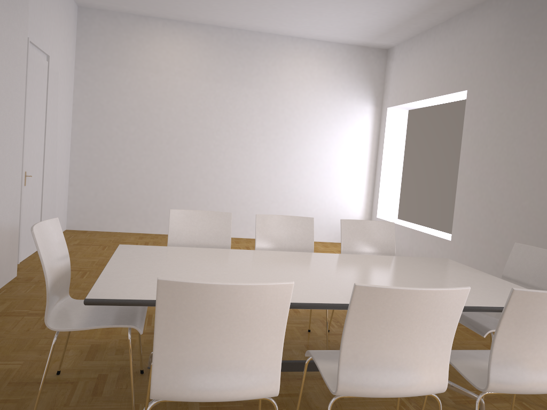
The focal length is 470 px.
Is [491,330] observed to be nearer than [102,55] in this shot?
Yes

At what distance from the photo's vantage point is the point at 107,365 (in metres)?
2.94

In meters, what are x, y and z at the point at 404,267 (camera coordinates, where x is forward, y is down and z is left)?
(3.12, 0.48, -0.86)

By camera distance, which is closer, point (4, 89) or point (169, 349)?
point (169, 349)

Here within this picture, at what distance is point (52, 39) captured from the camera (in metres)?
6.04

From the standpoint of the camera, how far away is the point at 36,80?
17.7ft

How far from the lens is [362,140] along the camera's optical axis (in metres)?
8.46

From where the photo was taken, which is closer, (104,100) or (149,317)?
(149,317)

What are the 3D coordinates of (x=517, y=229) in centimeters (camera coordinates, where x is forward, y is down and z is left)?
(496, 36, -256)

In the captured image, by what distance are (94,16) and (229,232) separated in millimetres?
5456

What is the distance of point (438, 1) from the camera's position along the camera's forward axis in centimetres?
590

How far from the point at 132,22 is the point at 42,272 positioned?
14.4ft

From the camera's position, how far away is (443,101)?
23.0 ft

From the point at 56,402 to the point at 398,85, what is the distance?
695cm

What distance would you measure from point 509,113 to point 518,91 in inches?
10.1

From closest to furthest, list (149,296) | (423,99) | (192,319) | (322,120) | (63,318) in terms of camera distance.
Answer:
(192,319)
(149,296)
(63,318)
(423,99)
(322,120)

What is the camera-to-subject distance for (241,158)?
8.05 metres

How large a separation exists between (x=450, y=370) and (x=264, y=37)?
622cm

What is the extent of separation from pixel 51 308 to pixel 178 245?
1207mm

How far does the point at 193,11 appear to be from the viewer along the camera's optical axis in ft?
23.3

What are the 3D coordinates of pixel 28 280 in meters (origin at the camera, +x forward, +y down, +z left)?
(4.62, 0.83, 2.39)

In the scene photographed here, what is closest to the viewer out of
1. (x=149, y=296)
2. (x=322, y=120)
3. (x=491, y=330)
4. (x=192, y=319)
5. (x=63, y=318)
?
(x=192, y=319)

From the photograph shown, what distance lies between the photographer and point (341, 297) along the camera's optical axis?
2.27 metres
